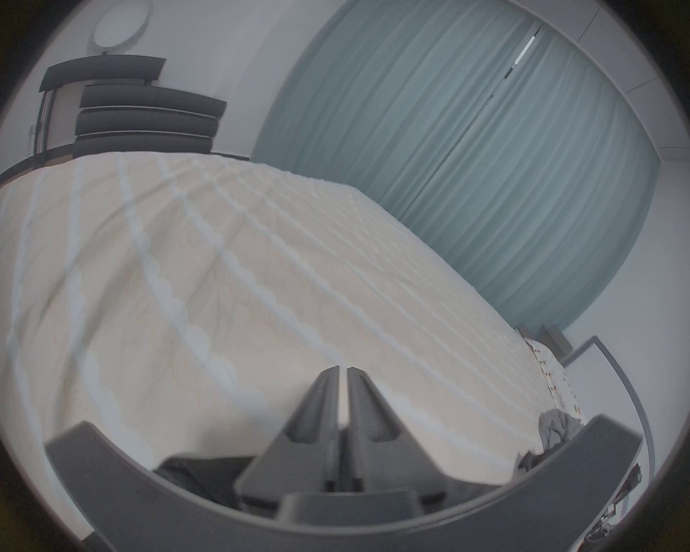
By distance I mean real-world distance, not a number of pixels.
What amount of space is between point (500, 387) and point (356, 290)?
0.381 metres

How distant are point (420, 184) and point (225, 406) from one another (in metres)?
1.369

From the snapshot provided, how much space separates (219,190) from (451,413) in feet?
1.497

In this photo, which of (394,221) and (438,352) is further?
(394,221)

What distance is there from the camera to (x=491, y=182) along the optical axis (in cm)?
91.7

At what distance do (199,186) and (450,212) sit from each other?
4.265 feet

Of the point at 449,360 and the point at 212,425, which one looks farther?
the point at 449,360

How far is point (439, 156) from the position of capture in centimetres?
100.1

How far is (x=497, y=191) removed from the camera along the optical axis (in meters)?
0.919

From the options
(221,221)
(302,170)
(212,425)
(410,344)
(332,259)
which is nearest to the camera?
(212,425)

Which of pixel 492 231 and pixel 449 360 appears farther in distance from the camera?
pixel 492 231

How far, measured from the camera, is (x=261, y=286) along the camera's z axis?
172 millimetres

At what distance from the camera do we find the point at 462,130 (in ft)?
2.883

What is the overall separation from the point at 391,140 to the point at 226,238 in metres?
1.345

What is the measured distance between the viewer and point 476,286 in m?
1.158

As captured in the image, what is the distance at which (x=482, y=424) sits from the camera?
18.1 centimetres

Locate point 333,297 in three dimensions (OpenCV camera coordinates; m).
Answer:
(-0.013, 0.026, 0.220)

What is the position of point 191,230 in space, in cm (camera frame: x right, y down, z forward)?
(-16.6, -4.9, 16.5)

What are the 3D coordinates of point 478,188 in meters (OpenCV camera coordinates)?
(0.863, -0.560, 0.965)

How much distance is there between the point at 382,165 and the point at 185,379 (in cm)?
142.0

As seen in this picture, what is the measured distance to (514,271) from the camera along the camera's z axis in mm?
1008

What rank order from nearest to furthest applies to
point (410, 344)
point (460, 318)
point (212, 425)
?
point (212, 425) < point (410, 344) < point (460, 318)

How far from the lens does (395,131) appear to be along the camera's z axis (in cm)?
105.6
